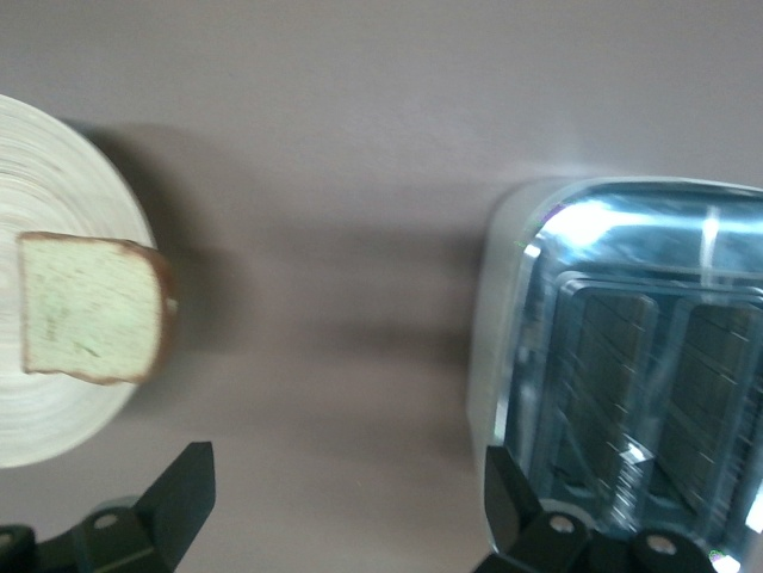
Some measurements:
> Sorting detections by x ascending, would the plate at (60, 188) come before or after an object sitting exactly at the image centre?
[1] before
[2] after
1
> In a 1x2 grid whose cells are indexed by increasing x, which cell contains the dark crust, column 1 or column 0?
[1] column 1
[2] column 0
2
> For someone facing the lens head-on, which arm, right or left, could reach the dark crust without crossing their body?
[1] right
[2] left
1
